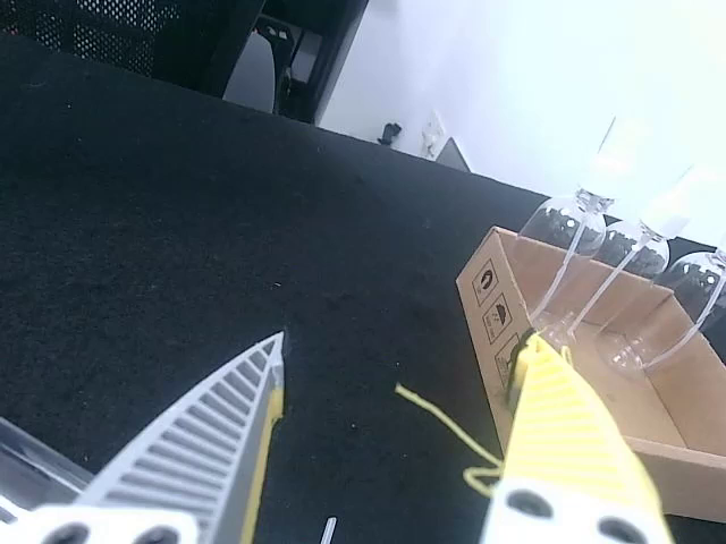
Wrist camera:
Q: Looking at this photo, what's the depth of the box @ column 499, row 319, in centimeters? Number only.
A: 31.5
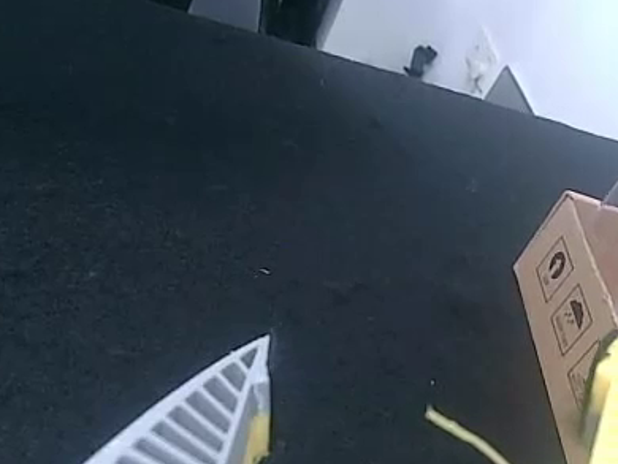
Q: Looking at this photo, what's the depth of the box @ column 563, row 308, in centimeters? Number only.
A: 31.8
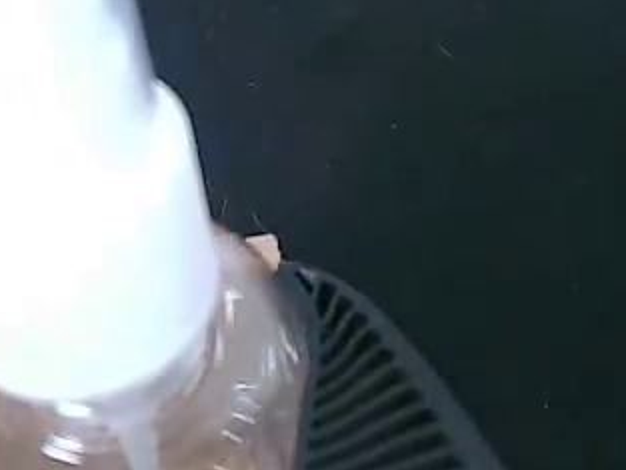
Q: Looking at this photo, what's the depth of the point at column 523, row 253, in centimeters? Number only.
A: 23.4
